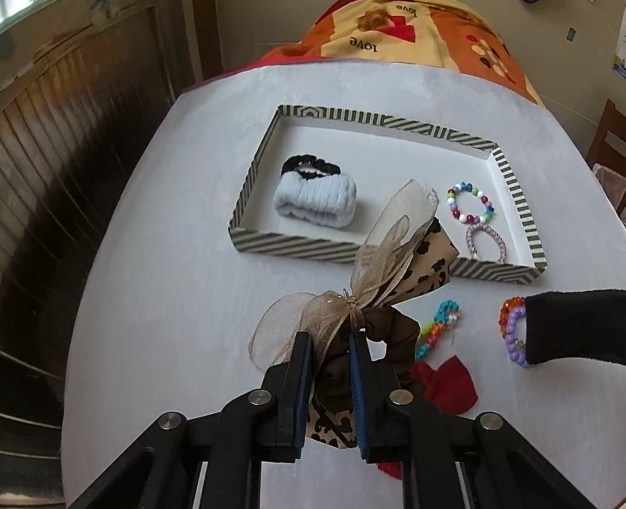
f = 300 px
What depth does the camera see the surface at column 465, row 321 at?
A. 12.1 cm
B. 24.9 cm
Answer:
B.
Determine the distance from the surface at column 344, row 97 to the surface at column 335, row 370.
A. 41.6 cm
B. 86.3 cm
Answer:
A.
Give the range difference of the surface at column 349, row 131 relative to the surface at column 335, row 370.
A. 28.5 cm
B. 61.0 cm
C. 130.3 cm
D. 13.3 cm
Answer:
A.
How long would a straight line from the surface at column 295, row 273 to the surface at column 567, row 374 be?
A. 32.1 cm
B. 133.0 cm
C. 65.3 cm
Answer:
A.
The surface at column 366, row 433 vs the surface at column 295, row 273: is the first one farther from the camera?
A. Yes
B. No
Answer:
B.
